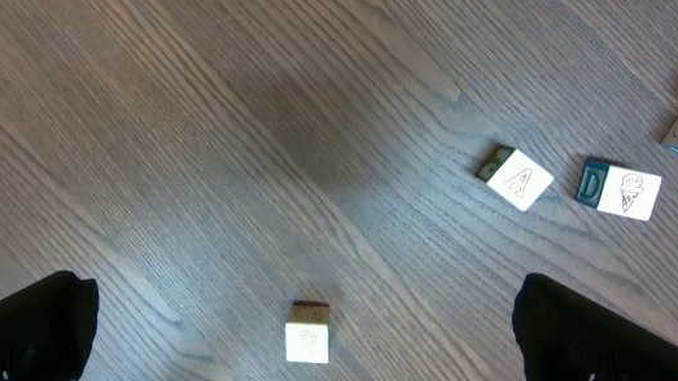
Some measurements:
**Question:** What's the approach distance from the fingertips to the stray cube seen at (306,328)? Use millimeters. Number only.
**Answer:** 143

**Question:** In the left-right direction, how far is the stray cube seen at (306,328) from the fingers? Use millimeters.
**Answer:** 13 right

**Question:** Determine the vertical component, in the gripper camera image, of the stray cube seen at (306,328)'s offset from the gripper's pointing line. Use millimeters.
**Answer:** 176 down

